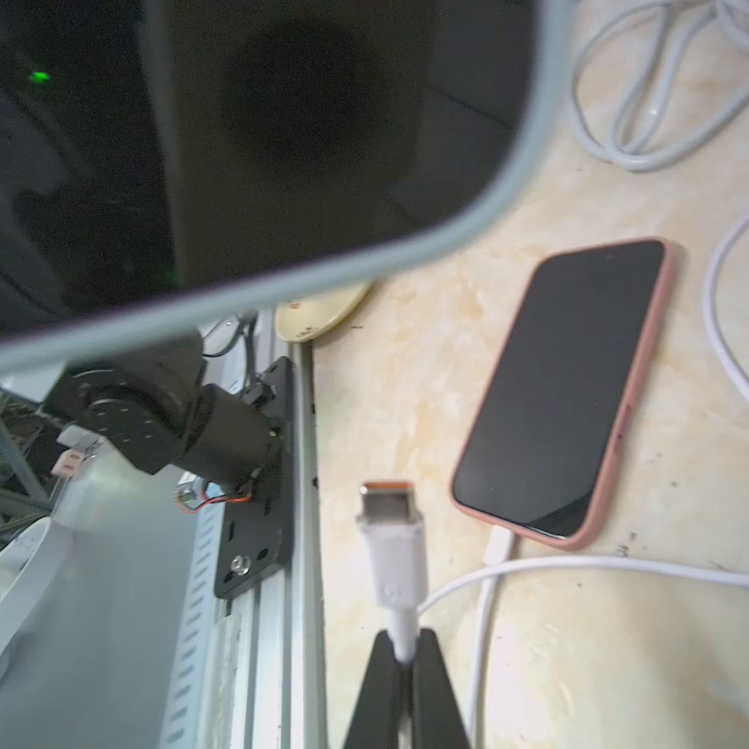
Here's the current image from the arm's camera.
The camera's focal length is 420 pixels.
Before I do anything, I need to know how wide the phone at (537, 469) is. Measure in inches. 2.8 inches
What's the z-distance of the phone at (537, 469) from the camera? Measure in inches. 7.3 inches
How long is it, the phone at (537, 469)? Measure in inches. 5.6 inches
